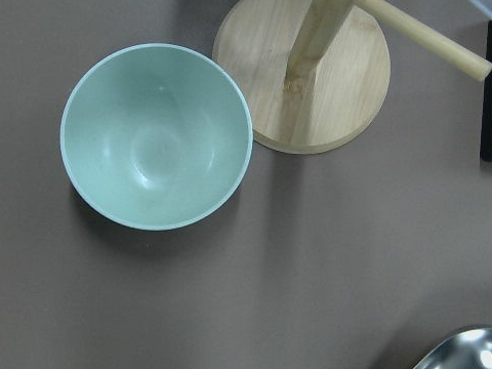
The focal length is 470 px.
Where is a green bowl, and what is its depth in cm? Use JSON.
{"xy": [158, 134], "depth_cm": 38.6}
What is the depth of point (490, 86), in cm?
41.0
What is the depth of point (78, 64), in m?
0.398
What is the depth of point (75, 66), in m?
0.398
